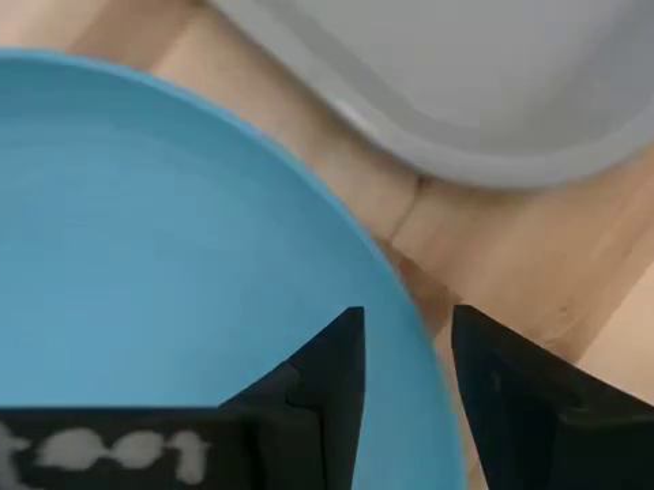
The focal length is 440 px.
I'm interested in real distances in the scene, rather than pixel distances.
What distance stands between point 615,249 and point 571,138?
4.1 centimetres

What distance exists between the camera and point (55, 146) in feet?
0.478

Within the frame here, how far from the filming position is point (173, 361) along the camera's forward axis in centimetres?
15.0

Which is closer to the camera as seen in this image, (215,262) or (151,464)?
(151,464)

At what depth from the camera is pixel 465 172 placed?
12.6 cm

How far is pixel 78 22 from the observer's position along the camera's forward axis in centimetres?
16.0

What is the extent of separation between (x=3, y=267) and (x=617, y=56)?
21.5 centimetres

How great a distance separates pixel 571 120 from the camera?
139 mm

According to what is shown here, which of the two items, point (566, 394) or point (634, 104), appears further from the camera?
point (634, 104)

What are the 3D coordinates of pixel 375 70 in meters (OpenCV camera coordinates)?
(0.016, -0.058, 0.146)

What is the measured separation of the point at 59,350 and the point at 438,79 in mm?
154

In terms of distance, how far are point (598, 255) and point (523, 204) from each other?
0.101 feet

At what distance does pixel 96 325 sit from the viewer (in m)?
0.152

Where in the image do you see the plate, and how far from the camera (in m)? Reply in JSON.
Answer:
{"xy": [139, 245], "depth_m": 0.149}

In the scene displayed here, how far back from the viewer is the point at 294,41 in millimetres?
132

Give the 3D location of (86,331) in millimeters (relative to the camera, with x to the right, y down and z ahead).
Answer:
(-78, 28, 153)

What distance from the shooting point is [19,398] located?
0.156 m

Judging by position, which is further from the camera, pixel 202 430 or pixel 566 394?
pixel 566 394
